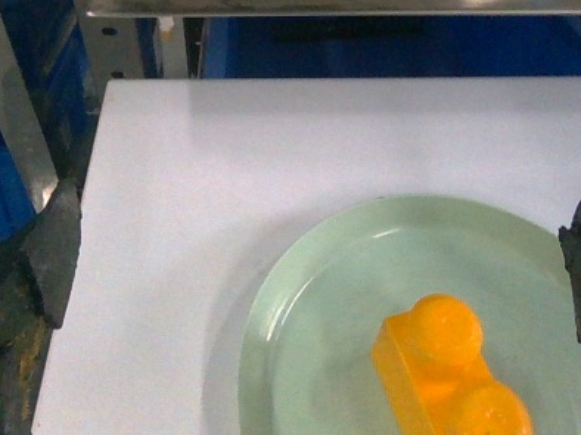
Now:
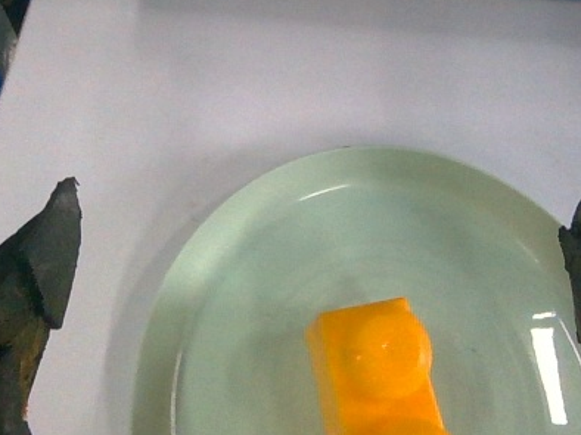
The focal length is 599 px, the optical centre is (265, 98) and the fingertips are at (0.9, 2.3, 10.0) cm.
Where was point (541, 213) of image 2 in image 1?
[552, 239]
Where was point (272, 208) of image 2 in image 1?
[327, 255]
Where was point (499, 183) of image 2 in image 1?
[512, 218]
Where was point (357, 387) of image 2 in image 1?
[425, 362]
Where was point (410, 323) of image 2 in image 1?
[461, 304]
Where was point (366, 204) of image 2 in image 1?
[405, 246]
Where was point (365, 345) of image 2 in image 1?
[428, 323]
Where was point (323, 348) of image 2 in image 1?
[391, 345]
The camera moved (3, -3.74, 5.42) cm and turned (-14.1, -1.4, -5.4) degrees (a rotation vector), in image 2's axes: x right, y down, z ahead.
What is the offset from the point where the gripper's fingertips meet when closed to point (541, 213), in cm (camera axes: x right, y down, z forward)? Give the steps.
In image 1: (552, 239)
Lens distortion: small
With the camera's turn undone = (552, 239) rotated by (14.1, 1.4, 5.4) degrees = (553, 116)
Disparity in y = 116 - 213 = -97 px
Pixels from centre = 116 - 98 = 18 px
Depth = (focal length * move down - pixels from centre * move ahead) / disparity = (599 * (-3.74) - 18 * 5.42) / (-97) = (-2240.26 - 97.56) / (-97) = -2337.82 / (-97) = 24.1 cm
Right of the camera = (x - centre x) * depth / focal length = (541 - 265) * 24.1 / 599 = 11.1 cm
Down from the camera = (y - centre y) * depth / focal length = (213 - 98) * 24.1 / 599 = 4.6 cm
Offset = (right, down, depth) - fingertips = (11.1, 4.6, 24.1) - (0.9, 2.3, 10.0) = (10.2, 2.3, 14.1) cm
Between the fingers? no
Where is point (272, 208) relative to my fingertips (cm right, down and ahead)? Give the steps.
In image 1: (327, 255)
Lens distortion: small
With the camera's turn undone = (327, 255) rotated by (14.1, 1.4, 5.4) degrees = (332, 110)
Disparity in y = 110 - 208 = -98 px
Pixels from centre = 110 - 98 = 12 px
Depth = (focal length * move down - pixels from centre * move ahead) / disparity = (599 * (-3.74) - 12 * 5.42) / (-98) = (-2240.26 - 65.04) / (-98) = -2305.3 / (-98) = 23.5 cm
Right of the camera = (x - centre x) * depth / focal length = (272 - 265) * 23.5 / 599 = 0.3 cm
Down from the camera = (y - centre y) * depth / focal length = (208 - 98) * 23.5 / 599 = 4.3 cm
Offset = (right, down, depth) - fingertips = (0.3, 4.3, 23.5) - (0.9, 2.3, 10.0) = (-0.6, 2.0, 13.5) cm
Between the fingers? no
